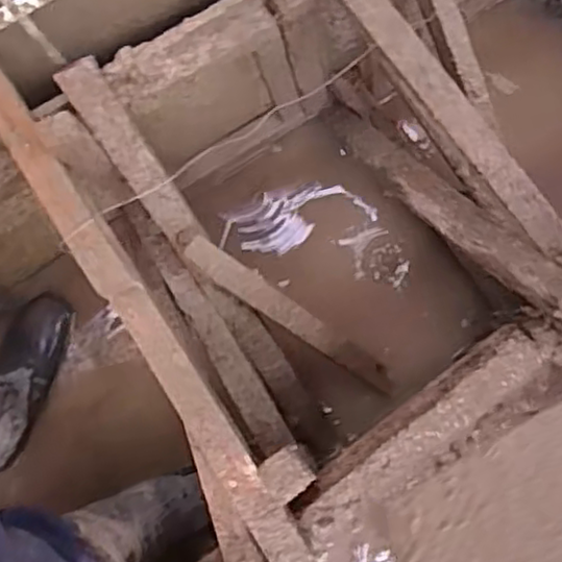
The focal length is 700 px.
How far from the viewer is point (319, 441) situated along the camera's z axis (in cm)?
126.8

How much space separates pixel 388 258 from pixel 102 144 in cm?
55.9

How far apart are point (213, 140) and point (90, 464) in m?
0.568

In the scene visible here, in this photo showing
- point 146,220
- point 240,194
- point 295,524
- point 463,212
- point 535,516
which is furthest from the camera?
point 240,194

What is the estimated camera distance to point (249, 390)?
1.052 m

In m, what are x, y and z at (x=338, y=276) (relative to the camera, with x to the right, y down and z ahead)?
(0.108, -0.010, 1.283)

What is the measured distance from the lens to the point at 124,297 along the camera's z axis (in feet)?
2.798

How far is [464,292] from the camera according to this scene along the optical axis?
1.234 meters

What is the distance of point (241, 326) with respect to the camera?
1077 mm

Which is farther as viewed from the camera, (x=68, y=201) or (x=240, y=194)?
(x=240, y=194)

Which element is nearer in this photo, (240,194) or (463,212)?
(463,212)

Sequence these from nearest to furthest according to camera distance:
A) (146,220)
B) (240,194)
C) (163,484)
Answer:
1. (146,220)
2. (163,484)
3. (240,194)

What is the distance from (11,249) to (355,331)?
1.872 ft

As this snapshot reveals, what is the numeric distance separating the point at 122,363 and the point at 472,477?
3.137ft

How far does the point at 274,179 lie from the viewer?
4.403 feet

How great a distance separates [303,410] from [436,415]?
44.1 centimetres

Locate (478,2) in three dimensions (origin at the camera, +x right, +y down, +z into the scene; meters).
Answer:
(0.401, -0.571, 1.326)

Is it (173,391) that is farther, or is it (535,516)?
(173,391)

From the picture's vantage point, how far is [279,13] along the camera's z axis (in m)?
0.943

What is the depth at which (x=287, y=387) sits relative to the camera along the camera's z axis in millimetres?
1174

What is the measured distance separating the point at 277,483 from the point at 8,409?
60.6 cm

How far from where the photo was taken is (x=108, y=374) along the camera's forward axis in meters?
1.335

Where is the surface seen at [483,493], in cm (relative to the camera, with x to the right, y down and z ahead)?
(13.5, 13.9, 46.7)
